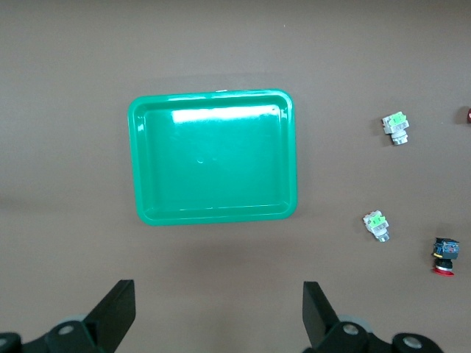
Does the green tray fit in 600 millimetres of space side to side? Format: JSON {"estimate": true}
